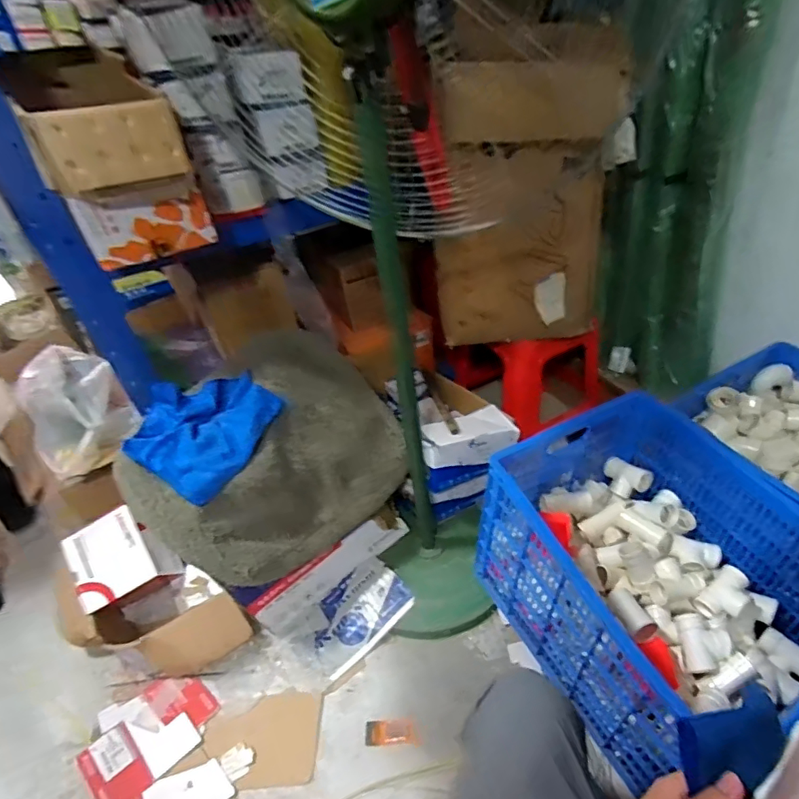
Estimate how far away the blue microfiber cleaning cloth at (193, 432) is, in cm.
111.7
